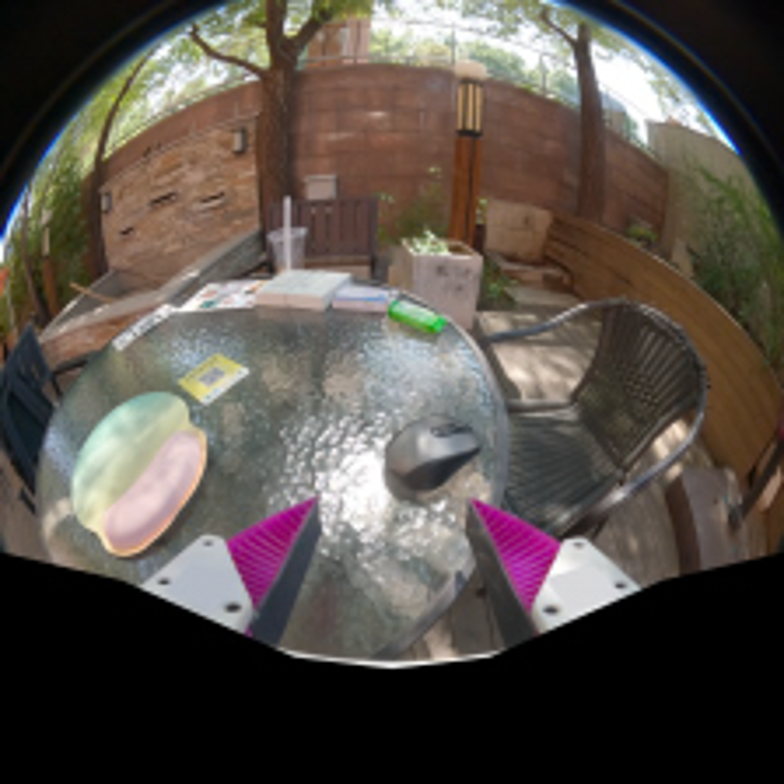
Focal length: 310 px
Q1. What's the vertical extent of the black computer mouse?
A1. 3.5 cm

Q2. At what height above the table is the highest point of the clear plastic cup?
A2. 11.0 cm

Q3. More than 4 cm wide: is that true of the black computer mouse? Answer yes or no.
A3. yes

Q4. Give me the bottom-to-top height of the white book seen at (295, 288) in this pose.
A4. 2.9 cm

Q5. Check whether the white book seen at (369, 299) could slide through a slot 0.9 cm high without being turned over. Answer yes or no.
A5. no

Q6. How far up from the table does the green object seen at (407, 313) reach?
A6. 1.9 cm

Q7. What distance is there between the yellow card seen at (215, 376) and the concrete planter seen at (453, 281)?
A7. 159.2 cm

